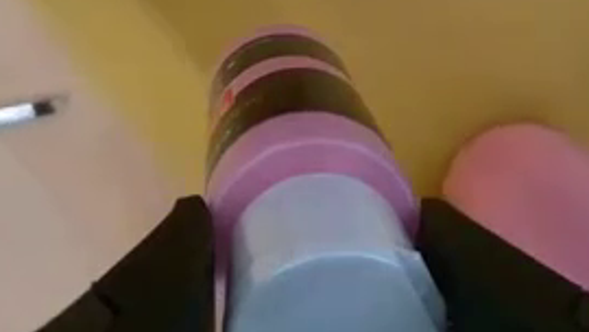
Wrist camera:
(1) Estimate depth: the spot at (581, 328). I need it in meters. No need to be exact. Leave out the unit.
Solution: 0.07
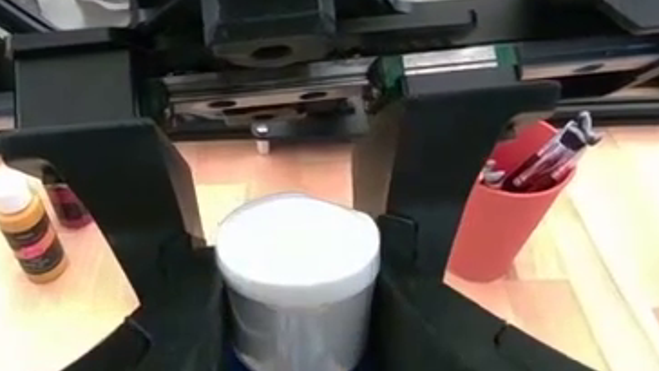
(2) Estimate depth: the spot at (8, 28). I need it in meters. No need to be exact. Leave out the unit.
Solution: 0.44
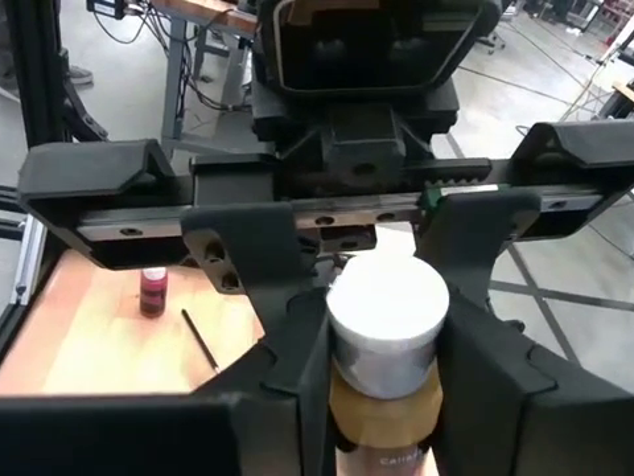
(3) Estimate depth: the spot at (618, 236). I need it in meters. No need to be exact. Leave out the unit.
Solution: 3.11
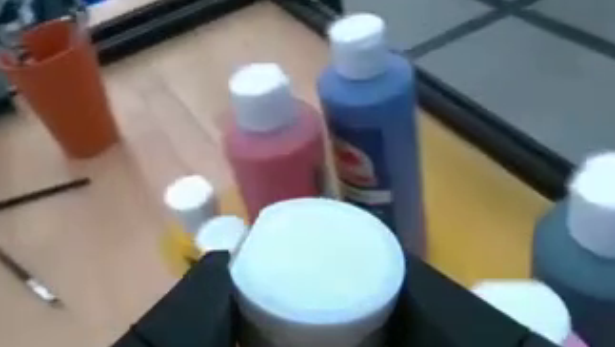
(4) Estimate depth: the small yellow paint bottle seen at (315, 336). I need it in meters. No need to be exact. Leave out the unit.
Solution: 0.09
